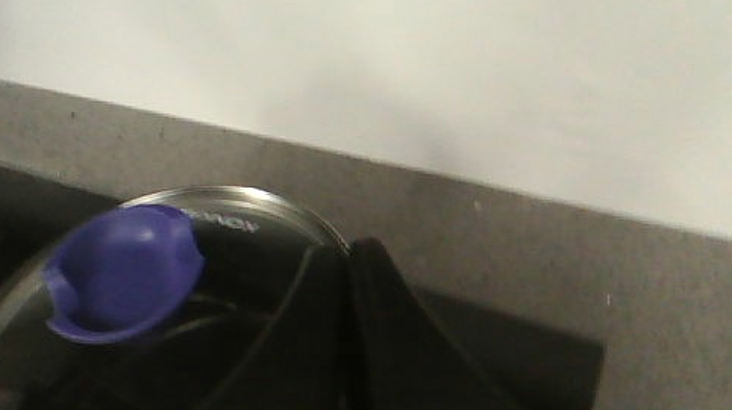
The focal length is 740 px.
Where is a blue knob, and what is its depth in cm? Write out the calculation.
Position in the image: (122, 271)
Endpoints: (44, 284), (203, 264)
Apparent size = √((203 − 44)² + (284 − 264)²) = 160 px
True size ≈ 5.8 cm
Distance from the camera = focal length × true size / apparent size = 740 × 5.8 / 160 = 26.8 cm
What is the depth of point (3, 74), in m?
0.687
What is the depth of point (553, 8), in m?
0.442
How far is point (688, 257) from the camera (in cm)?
46.7
